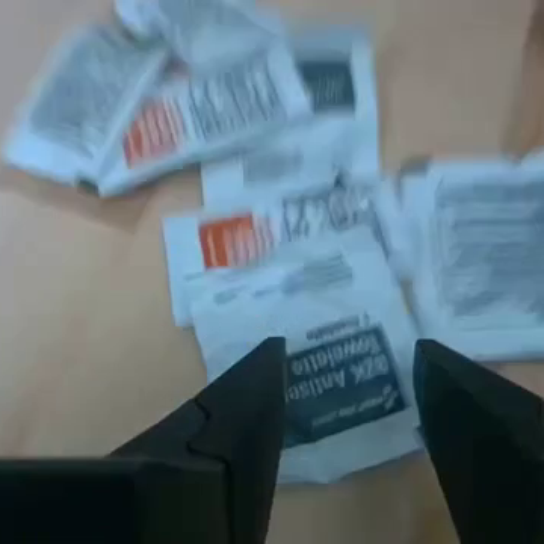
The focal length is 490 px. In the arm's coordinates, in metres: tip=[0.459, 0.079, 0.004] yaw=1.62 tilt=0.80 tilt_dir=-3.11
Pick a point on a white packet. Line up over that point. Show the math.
White packet: pixel (513, 277)
Going straight down, the gripper lands at: (348, 361)
Offset right in the picture ≈ 0.042 m
Offset up in the picture ≈ 0.022 m
Picture right, in the arm's axes = (cos(yaw), sin(yaw)) = (cos(1.62), sin(1.62)) = (-0.049, 0.999)
Picture up, in the arm's axes = (-sin(yaw), cos(yaw)) = (-0.999, -0.049)
Move = offset right * picture right + offset up * picture up = 0.042 * (-0.049, 0.999) + 0.022 * (-0.999, -0.049) = (-0.024, 0.041) m
New position = tip + move = (0.459, 0.079) + (-0.024, 0.041) = (0.435, 0.120) m
Length of the move = sqrt((-0.024)^2 + 0.041^2) = 0.048 m
Lined up already (within 0.02 m)? 0.048 >= 0.02, so no
